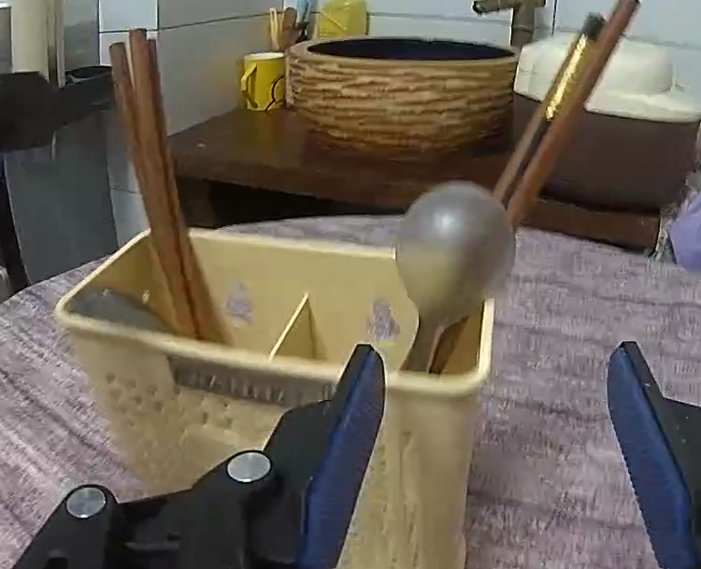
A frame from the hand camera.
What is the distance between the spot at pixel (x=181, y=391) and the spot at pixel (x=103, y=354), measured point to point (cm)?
Roughly 3.0cm in a straight line.
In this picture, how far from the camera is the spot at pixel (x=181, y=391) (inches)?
That's 6.8in.
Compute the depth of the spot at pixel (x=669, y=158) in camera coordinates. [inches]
Approximately 22.5in.
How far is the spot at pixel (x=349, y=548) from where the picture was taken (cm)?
Somewhere near 20.0cm.
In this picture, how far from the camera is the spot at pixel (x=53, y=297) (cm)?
Approximately 47.9cm.
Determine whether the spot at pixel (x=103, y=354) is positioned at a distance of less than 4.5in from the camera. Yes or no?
no
